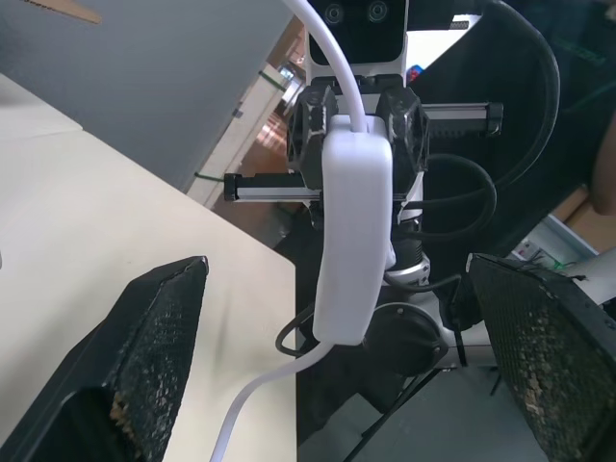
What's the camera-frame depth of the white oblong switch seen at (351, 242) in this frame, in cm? approx. 8.4 centimeters
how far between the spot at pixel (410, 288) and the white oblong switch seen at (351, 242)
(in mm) approx. 234 millimeters
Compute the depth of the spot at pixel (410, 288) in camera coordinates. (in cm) approx. 30.3 centimeters
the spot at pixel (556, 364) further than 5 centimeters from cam yep
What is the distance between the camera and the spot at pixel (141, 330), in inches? approx. 2.5 inches
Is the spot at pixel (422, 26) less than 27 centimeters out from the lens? yep
